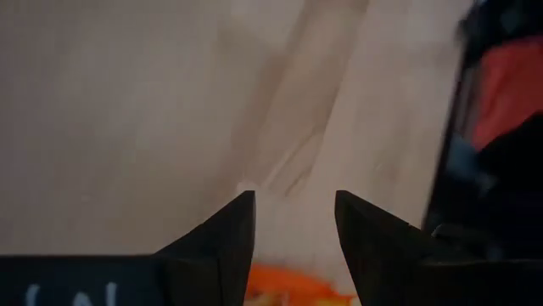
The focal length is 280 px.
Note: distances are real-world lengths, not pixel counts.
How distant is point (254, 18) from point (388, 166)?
15.3 centimetres

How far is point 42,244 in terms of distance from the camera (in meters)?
0.100

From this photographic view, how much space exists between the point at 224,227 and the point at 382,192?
179mm

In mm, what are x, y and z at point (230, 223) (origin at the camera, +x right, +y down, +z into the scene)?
(-12, 18, 74)

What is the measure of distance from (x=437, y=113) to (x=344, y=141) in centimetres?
14.2

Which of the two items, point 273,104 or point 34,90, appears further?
point 273,104

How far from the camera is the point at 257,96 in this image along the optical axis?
0.153m

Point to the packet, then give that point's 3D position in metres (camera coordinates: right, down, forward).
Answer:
(288,292), at (0.009, 0.082, 0.164)

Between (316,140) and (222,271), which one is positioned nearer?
(222,271)

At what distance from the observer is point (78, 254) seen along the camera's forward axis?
0.106 metres

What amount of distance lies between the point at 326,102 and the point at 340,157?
0.130 feet

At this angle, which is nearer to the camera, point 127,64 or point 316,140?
point 127,64

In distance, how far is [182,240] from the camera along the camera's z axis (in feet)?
0.214

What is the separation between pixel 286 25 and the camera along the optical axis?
165 millimetres

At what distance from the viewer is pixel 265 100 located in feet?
0.513

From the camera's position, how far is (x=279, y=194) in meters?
0.162

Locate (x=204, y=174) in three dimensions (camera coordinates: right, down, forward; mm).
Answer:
(-34, 9, 136)

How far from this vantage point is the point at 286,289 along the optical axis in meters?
0.163
